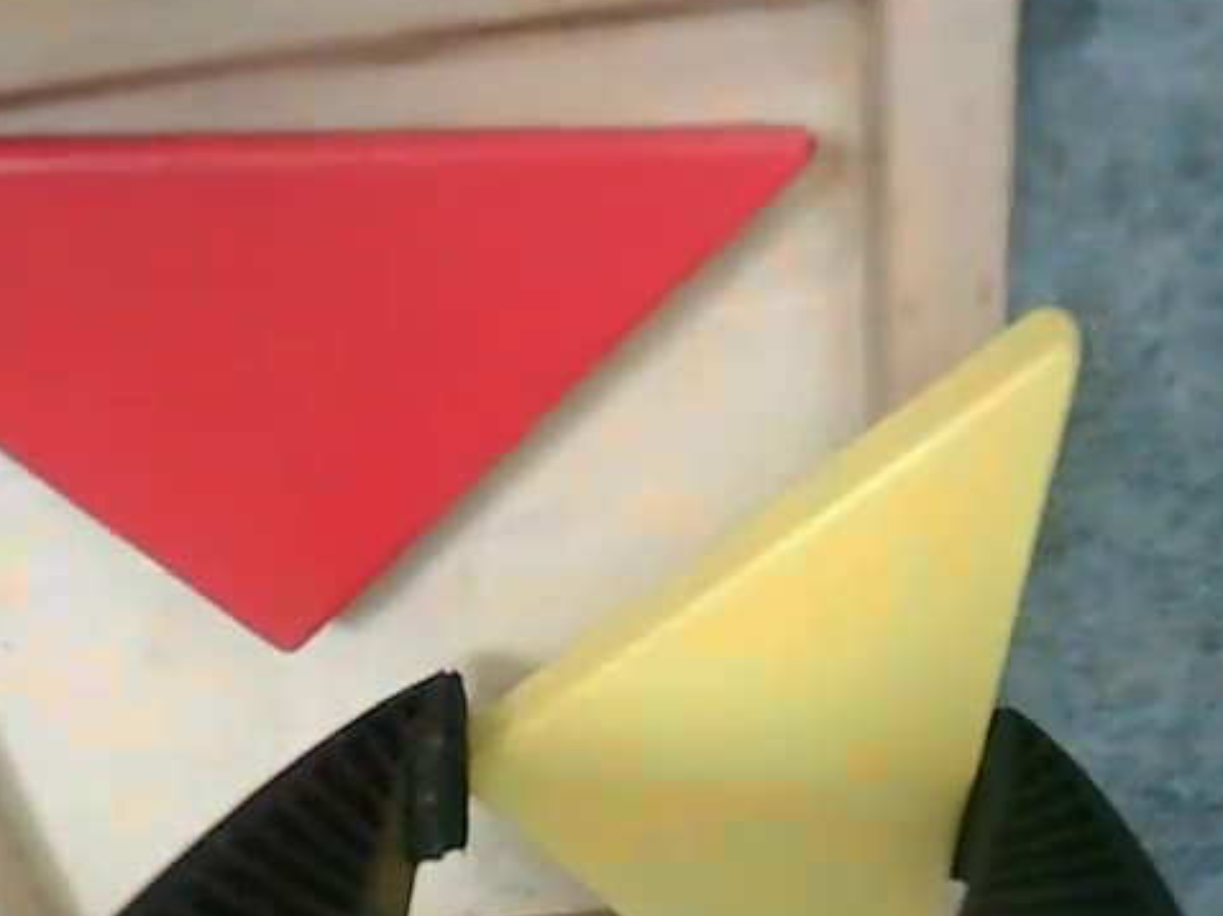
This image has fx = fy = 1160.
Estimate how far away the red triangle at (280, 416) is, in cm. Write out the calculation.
Real size ~ 5.5 cm
Edge pixels: (276, 137), (285, 648)
Size in pixels = sqrt((285 - 276)**2 + (648 - 137)**2) = 511 px
Depth = focal length * real size / size in pixels = 1160 * 5.5 / 511 = 12.5 cm
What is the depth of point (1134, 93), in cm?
10.6
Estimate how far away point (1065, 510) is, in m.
0.126
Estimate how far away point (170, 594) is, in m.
0.135
